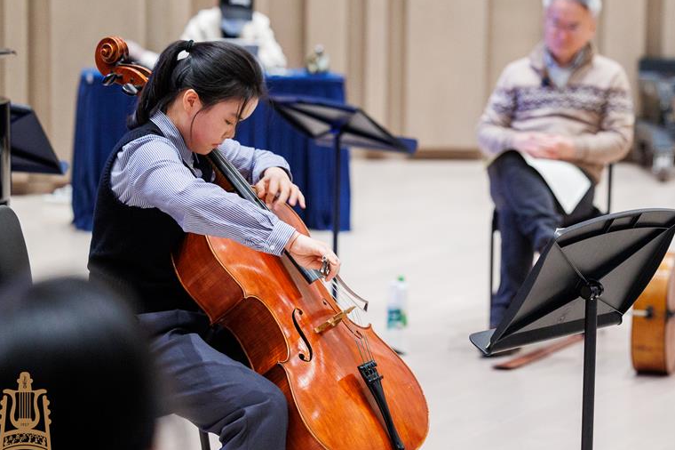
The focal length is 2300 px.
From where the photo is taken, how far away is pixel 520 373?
867cm

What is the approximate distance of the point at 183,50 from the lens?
15.6ft

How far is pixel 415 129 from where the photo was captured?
20638mm

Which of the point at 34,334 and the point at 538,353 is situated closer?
the point at 34,334

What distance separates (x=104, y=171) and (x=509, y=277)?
470 cm

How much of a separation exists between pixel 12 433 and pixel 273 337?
110 inches

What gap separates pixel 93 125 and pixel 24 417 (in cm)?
1199

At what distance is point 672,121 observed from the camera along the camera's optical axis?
1985 cm

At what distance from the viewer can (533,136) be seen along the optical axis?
9.41 meters

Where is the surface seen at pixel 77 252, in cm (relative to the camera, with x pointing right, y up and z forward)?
(-138, -14, 1229)

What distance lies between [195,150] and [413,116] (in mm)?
15818

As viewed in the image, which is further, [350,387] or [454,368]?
[454,368]

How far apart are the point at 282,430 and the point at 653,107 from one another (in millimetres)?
16771

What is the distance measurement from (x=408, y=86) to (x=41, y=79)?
456cm

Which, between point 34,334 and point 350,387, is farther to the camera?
point 350,387

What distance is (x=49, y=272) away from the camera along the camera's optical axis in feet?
6.28

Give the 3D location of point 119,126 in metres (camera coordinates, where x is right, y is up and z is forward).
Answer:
(-1.28, 0.58, 13.52)

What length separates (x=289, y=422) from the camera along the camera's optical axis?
4.39 meters

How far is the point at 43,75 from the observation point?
16978 mm

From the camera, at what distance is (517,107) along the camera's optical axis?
32.1 feet

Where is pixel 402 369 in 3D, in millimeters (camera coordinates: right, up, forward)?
(135, -298, 4760)

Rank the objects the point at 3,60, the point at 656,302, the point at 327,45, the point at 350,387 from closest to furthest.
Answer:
the point at 350,387
the point at 656,302
the point at 3,60
the point at 327,45

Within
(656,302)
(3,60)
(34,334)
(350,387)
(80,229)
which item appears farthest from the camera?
(3,60)
